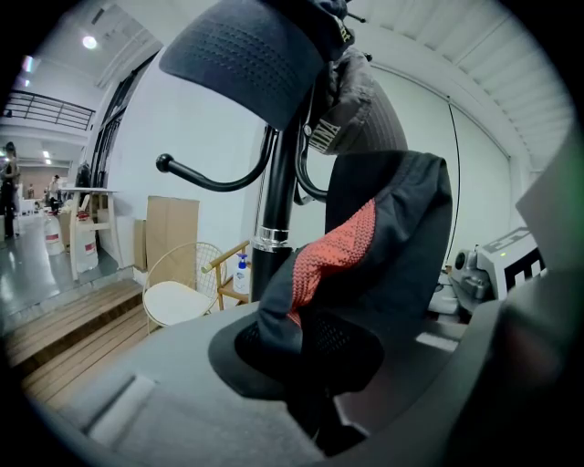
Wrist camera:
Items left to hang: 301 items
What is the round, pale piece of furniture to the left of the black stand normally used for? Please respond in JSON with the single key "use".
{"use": "sitting"}
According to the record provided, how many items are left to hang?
There are 301 items left to hang.
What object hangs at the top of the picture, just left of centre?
A dark cap.
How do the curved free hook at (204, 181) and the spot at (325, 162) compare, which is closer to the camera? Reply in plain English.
The curved free hook at (204, 181) is nearer the lens.
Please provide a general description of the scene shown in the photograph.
The photograph shows an indoor space through a wide, rounded lens, with a black stand in the centre from which caps and a dark item with a red-orange mesh panel hang. Behind it are white walls, a pale seat and wooden steps. A brighter area with a railing on an upper level is visible on the left.
